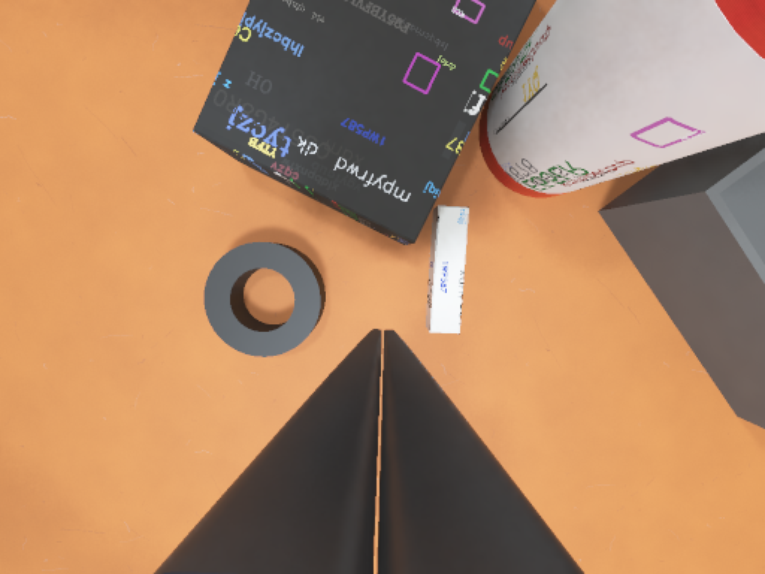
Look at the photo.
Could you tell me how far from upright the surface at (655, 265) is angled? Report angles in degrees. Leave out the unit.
0
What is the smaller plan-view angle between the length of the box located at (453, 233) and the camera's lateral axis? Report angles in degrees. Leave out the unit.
87
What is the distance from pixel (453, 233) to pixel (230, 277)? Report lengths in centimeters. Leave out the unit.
11.2
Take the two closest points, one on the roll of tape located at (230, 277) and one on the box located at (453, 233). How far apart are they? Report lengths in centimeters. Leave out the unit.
5.6
